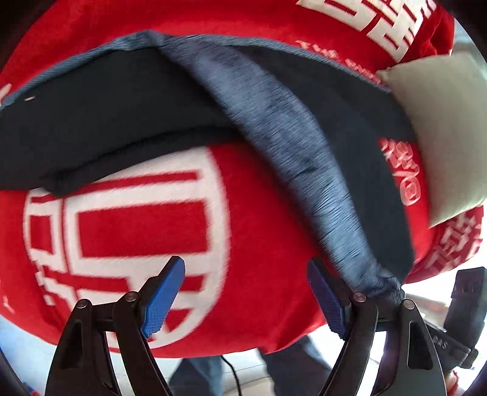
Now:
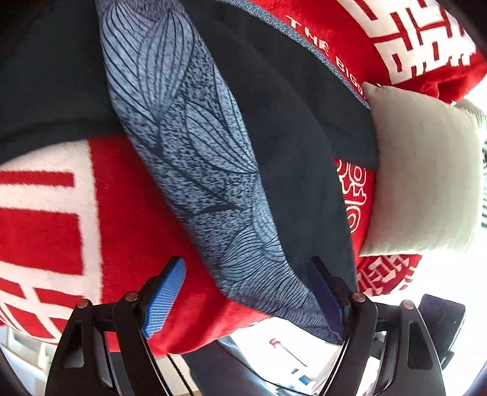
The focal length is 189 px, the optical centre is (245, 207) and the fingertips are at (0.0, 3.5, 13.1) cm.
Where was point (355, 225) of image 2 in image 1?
[418, 193]
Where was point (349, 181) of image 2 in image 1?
[398, 154]
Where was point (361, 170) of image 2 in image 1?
[405, 144]
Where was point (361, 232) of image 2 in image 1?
[424, 201]
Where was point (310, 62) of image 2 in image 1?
[332, 71]
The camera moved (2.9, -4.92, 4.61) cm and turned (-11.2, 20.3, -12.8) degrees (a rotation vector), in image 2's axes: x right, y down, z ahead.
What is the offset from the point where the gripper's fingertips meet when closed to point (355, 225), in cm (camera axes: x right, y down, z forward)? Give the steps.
Match in image 1: (418, 193)
Lens distortion: too large to triangulate
Depth ≈ 26.6 cm
Right of the camera ≈ 17.7 cm
Down from the camera ≈ 2.8 cm
From the fingertips = (right, down, depth) - fingertips = (17.7, 2.8, 26.6) - (0.0, 3.5, 13.1) = (17.7, -0.7, 13.5) cm
Between the fingers? no
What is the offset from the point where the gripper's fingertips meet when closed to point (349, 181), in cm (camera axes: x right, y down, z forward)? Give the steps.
Match in image 1: (398, 154)
Lens distortion: large, but it has little effect on this depth
Corrected for the turn = (398, 154) rotated by (11.2, -20.3, 12.8) degrees = (324, 151)
Parallax in y = 151 - 181 = -30 px
Pixels from centre = 151 - 207 = -56 px
Depth = (focal length * move down - pixels from centre * move ahead) / parallax = (189 * (-4.92) - (-56) * 4.61) / (-30) = (-929.88 - (-258.16)) / (-30) = -671.72 / (-30) = 22.4 cm
Right of the camera ≈ 13.9 cm
Down from the camera ≈ -3.5 cm
From the fingertips = (right, down, depth) - fingertips = (13.9, -3.5, 22.4) - (0.0, 3.5, 13.1) = (13.9, -7.0, 9.3) cm
Between the fingers? no
